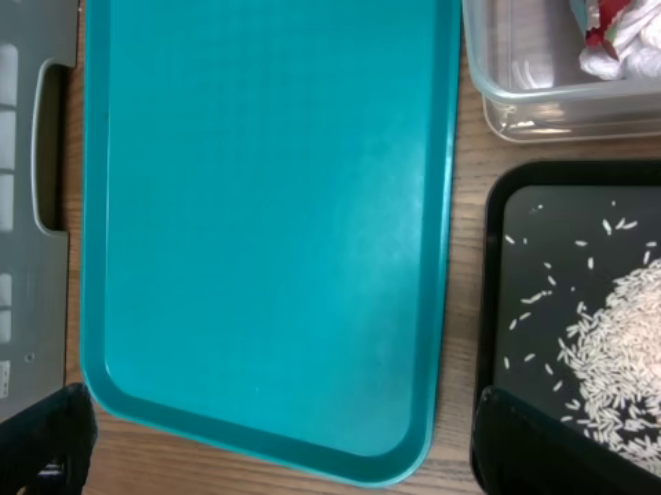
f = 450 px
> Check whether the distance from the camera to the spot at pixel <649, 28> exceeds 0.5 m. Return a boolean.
False
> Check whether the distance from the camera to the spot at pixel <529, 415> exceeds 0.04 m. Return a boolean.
True
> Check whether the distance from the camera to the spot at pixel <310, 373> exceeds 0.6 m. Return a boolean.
False
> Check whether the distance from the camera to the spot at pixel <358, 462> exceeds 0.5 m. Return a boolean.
False
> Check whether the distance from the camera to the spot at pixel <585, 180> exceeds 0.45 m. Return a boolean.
False
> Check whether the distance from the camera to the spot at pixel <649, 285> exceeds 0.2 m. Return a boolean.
True
